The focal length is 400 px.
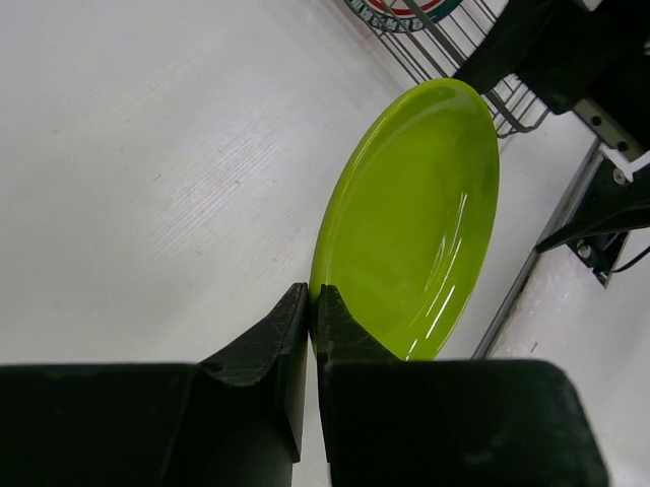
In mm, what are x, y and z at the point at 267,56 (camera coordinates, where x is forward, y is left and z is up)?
(471, 72, 230)

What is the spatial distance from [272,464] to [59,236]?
38.0 centimetres

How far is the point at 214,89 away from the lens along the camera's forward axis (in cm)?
44.0

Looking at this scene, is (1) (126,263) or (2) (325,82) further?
(2) (325,82)

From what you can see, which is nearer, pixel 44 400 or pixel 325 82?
pixel 44 400

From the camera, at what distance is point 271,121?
0.460m

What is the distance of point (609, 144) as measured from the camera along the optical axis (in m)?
0.224

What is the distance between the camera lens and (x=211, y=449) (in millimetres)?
42

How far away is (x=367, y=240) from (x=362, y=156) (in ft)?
0.153

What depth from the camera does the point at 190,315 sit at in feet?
1.297

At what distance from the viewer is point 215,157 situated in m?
0.429

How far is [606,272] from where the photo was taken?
636 millimetres

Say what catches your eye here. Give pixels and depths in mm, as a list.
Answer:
- plate (416, 223): 199 mm

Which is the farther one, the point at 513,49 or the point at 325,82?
the point at 325,82

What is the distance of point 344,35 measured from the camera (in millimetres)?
517

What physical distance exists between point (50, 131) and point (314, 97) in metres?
0.281

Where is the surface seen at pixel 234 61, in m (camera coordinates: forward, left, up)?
(0.454, 0.108, 0.216)

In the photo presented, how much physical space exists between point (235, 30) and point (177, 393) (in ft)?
1.682
